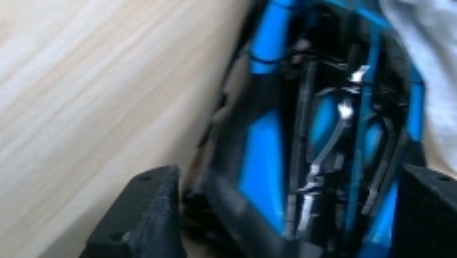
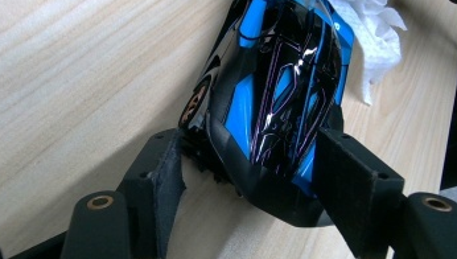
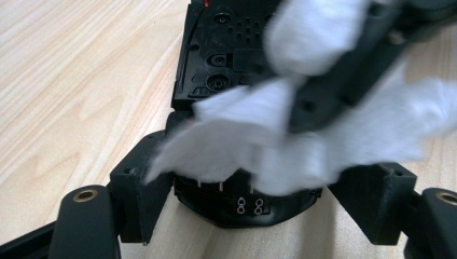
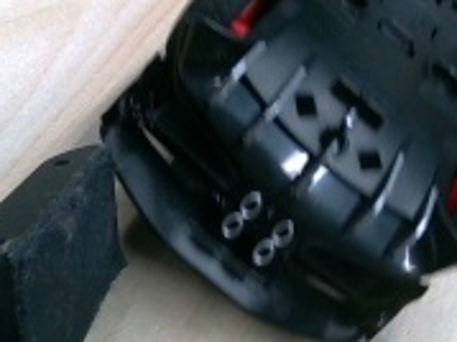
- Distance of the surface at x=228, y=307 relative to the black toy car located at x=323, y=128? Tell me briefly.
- Roughly 0.048 m in a straight line.
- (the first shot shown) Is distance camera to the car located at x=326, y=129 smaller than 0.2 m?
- yes
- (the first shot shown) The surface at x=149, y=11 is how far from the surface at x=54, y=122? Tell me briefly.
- roughly 0.053 m
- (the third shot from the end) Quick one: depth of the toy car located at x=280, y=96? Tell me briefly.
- Estimated at 0.094 m.
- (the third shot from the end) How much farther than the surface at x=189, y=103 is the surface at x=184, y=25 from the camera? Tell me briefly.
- by 0.026 m
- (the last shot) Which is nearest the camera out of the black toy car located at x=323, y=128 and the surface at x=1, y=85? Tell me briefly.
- The black toy car located at x=323, y=128, it seems.
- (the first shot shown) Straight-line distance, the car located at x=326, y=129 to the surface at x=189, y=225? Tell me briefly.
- Close to 0.043 m.
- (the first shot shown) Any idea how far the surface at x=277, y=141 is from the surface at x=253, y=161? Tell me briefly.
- Somewhere around 0.013 m.
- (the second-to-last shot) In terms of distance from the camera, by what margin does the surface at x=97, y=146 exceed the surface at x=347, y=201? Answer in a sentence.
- My estimate is 0.050 m.
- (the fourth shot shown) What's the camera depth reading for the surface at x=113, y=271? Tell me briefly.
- Roughly 0.090 m.
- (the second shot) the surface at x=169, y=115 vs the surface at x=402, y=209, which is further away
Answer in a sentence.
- It's the surface at x=169, y=115.
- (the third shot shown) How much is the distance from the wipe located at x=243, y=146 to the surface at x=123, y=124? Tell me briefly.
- Best guess: 0.099 m.
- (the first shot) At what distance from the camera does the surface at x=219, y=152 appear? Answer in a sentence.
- That's 0.089 m.
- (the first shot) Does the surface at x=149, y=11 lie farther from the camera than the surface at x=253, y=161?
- yes
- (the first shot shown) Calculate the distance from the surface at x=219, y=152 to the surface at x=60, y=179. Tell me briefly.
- Best guess: 0.048 m.
